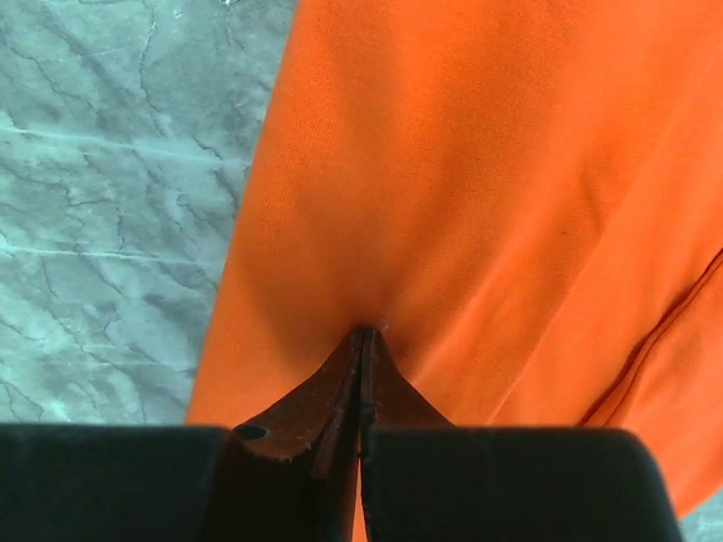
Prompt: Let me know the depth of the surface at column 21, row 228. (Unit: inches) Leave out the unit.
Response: 4.6

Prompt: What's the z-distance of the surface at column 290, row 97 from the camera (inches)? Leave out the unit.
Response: 4.3

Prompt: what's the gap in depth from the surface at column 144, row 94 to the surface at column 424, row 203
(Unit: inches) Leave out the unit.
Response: 0.8

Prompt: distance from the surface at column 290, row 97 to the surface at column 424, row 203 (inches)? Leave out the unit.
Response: 1.7

